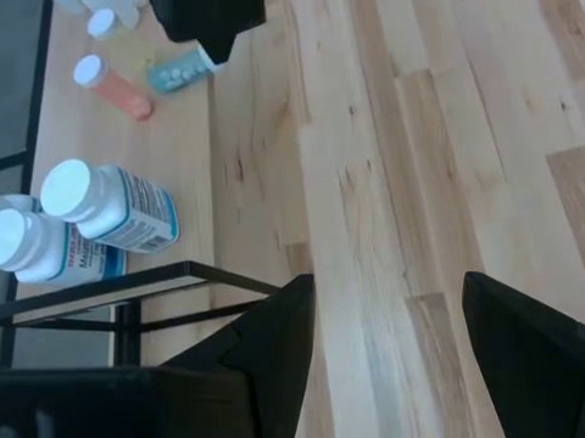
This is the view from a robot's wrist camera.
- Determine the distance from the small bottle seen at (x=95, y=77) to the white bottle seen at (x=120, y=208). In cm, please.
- about 12.6 cm
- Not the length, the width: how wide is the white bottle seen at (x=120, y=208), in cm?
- about 5.1 cm
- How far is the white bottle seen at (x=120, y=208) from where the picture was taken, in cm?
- about 26.2 cm
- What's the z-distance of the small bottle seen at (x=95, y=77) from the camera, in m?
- about 0.309 m
